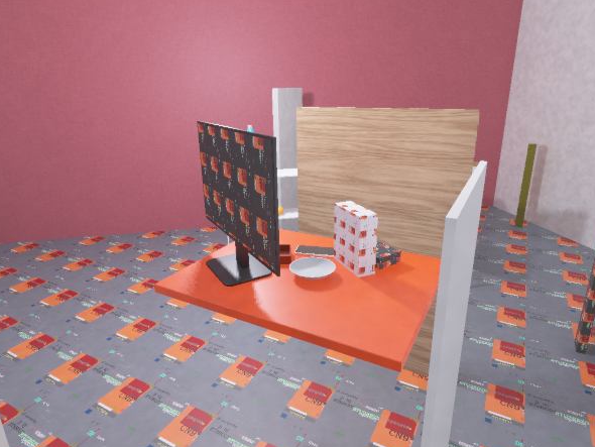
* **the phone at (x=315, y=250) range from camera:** 147 cm
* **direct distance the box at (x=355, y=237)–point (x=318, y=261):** 17 cm
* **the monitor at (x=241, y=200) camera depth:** 120 cm
